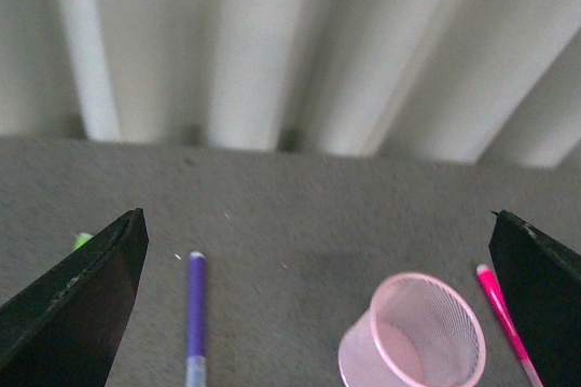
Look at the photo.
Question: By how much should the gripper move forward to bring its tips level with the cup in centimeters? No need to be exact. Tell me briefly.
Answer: 15 centimeters along the approach axis.

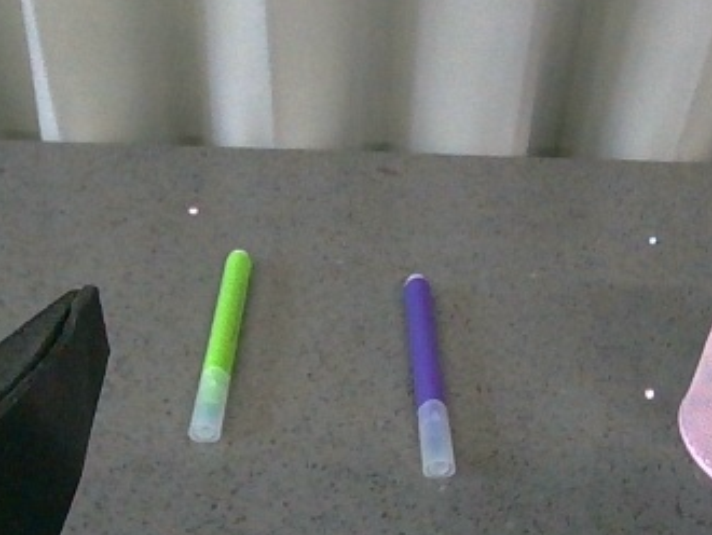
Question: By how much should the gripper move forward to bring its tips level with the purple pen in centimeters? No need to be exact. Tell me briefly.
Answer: 21 centimeters along the approach axis.

